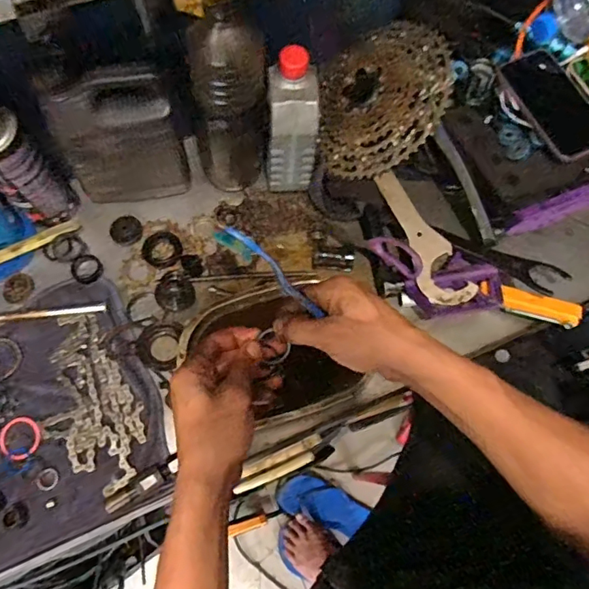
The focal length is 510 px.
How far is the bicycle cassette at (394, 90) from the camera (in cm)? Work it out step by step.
Endpoints: (385, 25), (385, 171)
Actual size ≈ 17.8 cm
Size in the image = 171 - 25 = 146 px
Depth = focal length × actual size / size in the image = 510 × 17.8 / 146 = 62.2 cm
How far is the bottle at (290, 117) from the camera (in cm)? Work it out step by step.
Endpoints: (294, 44), (292, 192)
Actual size ≈ 17.4 cm
Size in the image = √((294 - 292)² + (192 - 44)²) = 148 px
Depth = focal length × actual size / size in the image = 510 × 17.4 / 148 = 60.0 cm
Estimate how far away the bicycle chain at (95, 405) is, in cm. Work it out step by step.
Endpoints: (54, 320), (136, 474)
Actual size ≈ 18.9 cm
Size in the image = √((136 - 54)² + (474 - 320)²) = 174 px
Depth = focal length × actual size / size in the image = 510 × 18.9 / 174 = 55.4 cm
